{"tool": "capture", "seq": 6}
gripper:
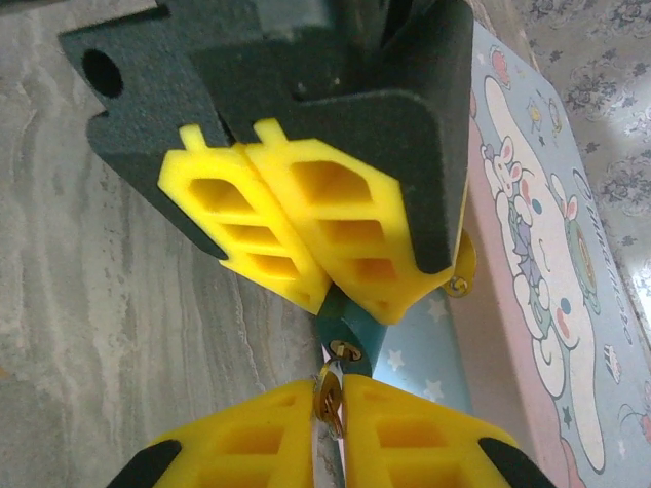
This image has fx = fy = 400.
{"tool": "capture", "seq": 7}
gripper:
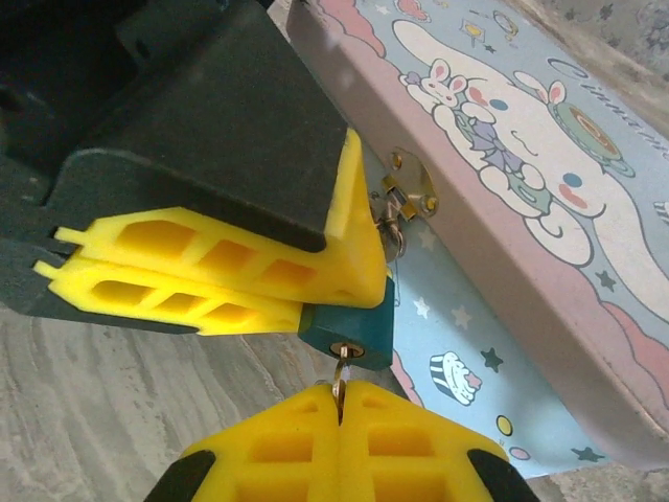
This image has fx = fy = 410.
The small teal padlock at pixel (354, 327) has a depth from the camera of 9.0 cm.
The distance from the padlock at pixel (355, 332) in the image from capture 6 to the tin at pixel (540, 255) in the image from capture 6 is 7.9 cm.
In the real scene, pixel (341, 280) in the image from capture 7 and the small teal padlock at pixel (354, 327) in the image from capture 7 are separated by 1.5 cm, point to point.
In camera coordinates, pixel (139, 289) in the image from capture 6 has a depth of 12.3 cm.
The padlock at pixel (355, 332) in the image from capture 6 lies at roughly 8.7 cm from the camera.
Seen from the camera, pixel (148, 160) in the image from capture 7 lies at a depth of 4.6 cm.
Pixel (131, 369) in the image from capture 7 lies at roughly 14.1 cm from the camera.
